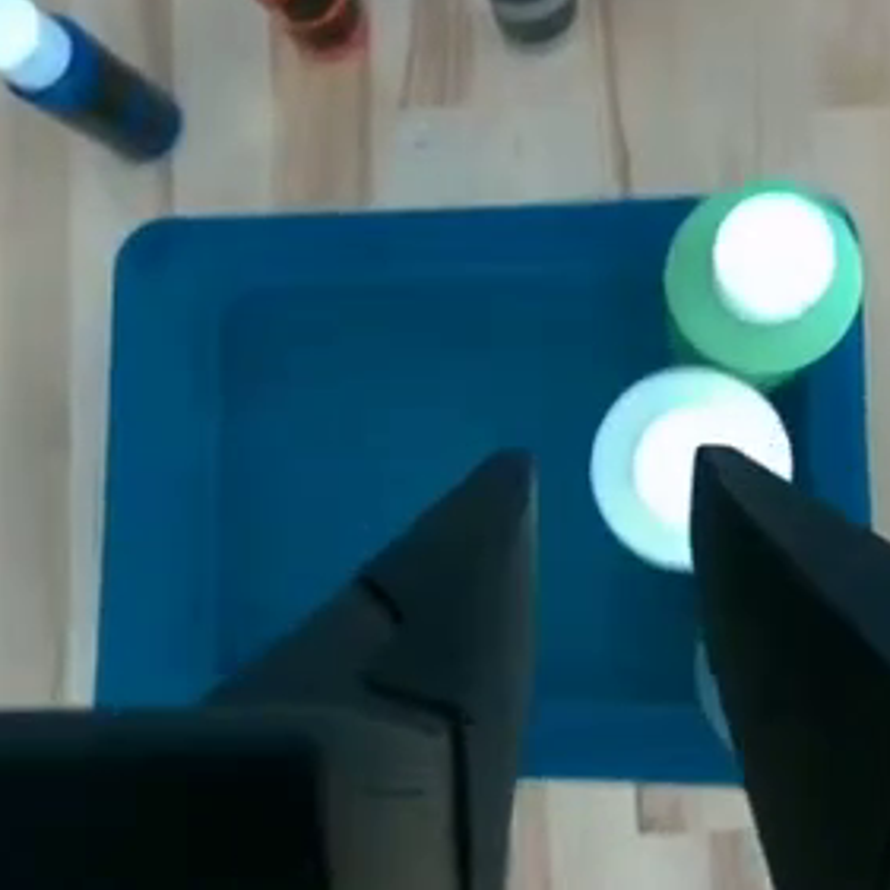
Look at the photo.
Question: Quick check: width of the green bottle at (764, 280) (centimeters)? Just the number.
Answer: 5

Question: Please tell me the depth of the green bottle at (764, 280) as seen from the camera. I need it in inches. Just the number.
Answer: 9

